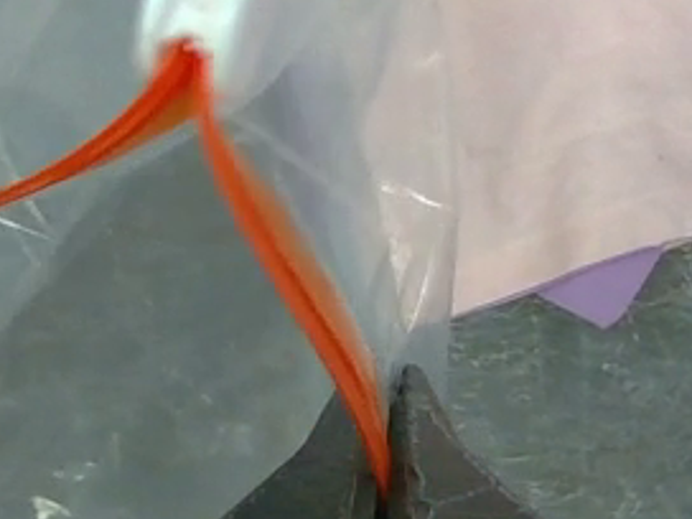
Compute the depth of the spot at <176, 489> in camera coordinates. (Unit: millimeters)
332 mm
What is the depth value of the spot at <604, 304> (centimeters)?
34.5 cm
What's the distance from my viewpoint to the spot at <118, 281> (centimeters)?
33.8 cm
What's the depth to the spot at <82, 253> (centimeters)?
33.9 cm
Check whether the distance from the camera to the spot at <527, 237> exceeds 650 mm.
no
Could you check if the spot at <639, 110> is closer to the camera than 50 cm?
yes
